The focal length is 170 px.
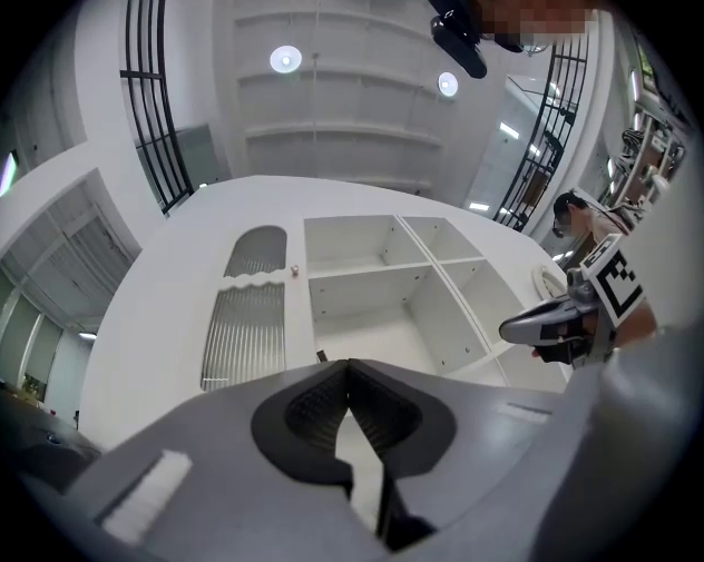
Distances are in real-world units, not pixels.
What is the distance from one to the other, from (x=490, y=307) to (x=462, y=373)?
1.292 ft

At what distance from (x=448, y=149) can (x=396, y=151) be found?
1386mm

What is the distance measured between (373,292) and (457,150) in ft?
16.30

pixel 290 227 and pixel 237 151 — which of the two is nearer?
pixel 290 227

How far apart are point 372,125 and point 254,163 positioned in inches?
102.40

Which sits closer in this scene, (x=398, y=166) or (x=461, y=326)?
(x=461, y=326)

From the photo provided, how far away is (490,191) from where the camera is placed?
3.90m

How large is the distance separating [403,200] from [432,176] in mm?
3525

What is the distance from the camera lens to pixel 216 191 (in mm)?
1468

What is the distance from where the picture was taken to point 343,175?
345.8cm

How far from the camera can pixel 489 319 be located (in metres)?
0.56

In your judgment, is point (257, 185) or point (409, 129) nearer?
point (257, 185)

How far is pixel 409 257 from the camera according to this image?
2.073 ft

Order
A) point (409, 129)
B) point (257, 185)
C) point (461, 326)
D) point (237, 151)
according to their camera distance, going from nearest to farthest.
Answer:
point (461, 326) → point (257, 185) → point (237, 151) → point (409, 129)

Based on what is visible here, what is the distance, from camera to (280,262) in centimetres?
45.8

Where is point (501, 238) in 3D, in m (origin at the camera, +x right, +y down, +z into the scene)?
(1.418, -0.397, 1.258)

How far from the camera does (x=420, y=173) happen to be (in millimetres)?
3707

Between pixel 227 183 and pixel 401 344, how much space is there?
256.6 cm

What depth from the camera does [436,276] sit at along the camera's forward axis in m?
0.50

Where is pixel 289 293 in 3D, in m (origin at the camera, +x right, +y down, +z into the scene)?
(-0.146, 0.029, 0.373)

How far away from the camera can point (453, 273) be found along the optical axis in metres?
0.58

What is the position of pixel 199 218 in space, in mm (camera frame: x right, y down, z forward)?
(-1265, -520, 1058)

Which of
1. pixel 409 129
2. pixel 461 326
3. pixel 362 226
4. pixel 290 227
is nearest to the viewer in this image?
pixel 461 326
